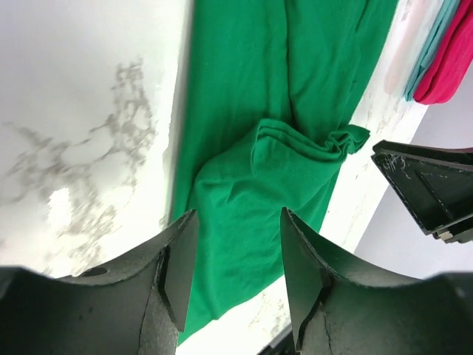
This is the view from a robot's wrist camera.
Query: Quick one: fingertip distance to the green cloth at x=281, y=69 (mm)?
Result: 102 millimetres
